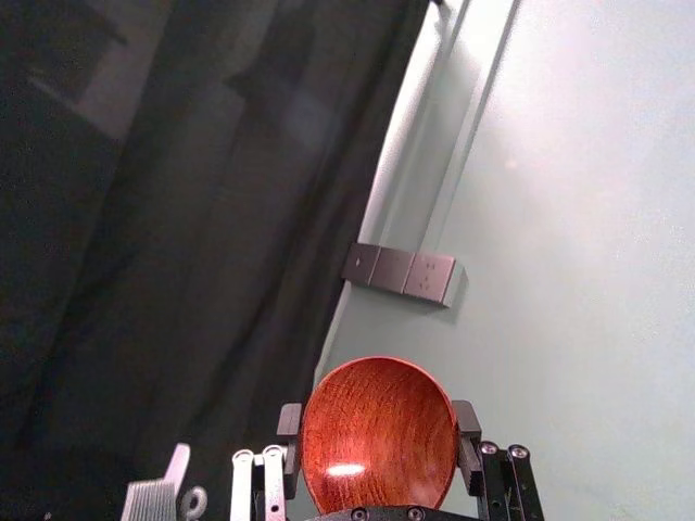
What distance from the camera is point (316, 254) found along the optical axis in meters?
0.939

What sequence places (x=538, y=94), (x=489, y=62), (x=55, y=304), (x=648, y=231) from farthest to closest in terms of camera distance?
(x=489, y=62) → (x=538, y=94) → (x=55, y=304) → (x=648, y=231)

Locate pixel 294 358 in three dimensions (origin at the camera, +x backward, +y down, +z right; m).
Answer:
(-0.922, 0.210, -0.112)

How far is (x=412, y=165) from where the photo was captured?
3.169 feet

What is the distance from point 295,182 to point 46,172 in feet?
1.442

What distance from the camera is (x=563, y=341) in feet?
2.166

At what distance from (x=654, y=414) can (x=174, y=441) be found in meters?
0.822

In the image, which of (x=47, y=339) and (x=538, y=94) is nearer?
(x=47, y=339)

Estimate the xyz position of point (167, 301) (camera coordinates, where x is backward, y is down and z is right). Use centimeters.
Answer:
(-81.7, 7.6, -34.3)

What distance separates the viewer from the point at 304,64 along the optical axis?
2.912 feet

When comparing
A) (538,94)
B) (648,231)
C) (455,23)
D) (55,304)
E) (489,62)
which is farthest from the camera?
(455,23)

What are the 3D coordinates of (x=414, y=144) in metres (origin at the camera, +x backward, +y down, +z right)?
(-0.978, -0.267, 0.154)

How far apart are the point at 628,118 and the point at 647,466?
52.1 cm

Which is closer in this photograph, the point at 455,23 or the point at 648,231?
the point at 648,231

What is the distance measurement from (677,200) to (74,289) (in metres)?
0.965

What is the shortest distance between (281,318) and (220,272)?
161mm

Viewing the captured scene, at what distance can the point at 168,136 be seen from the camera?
2.529ft

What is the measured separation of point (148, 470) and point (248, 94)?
762 millimetres

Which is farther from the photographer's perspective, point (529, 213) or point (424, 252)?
point (424, 252)

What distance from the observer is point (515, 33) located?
0.873m

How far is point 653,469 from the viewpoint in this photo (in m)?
0.548

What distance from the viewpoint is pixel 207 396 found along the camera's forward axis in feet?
2.853

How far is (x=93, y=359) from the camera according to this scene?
2.514 feet
